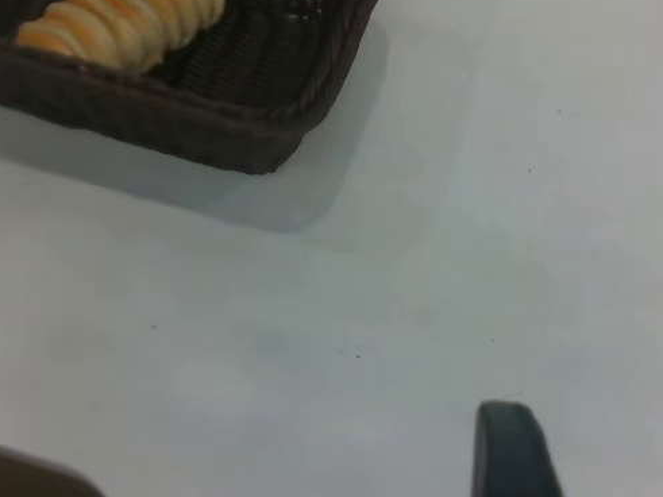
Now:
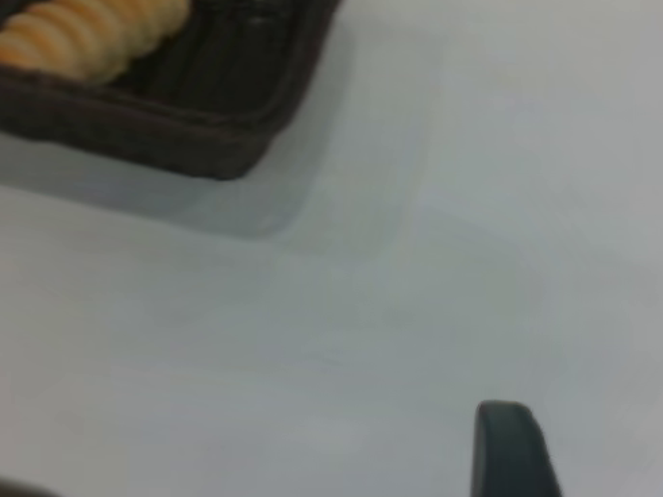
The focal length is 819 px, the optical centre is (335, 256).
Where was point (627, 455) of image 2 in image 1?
[647, 463]
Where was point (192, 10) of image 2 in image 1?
[228, 4]
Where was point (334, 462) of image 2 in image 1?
[353, 457]
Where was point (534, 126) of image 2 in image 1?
[564, 130]
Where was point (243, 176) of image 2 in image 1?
[274, 170]
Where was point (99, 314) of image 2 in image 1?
[127, 300]
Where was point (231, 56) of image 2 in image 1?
[265, 50]
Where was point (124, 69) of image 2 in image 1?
[161, 61]
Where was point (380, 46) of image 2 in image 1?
[412, 46]
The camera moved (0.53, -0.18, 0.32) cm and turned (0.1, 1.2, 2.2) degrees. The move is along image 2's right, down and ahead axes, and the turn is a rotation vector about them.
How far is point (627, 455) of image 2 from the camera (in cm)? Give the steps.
Match in image 1: (647, 463)
Lens distortion: small
Without the rotation = (647, 463) rotated by (-0.1, -1.2, -2.2) degrees = (635, 451)
Parallax in x = 635 - 627 = 8 px, too small to triangulate
Depth: about 44.7 cm
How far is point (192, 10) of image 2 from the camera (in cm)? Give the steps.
Match in image 1: (228, 4)
Lens distortion: small
Without the rotation = (228, 4) rotated by (-0.1, -1.2, -2.2) degrees = (201, 9)
Parallax in x = 201 - 192 = 9 px, too small to triangulate
Depth: about 58.8 cm
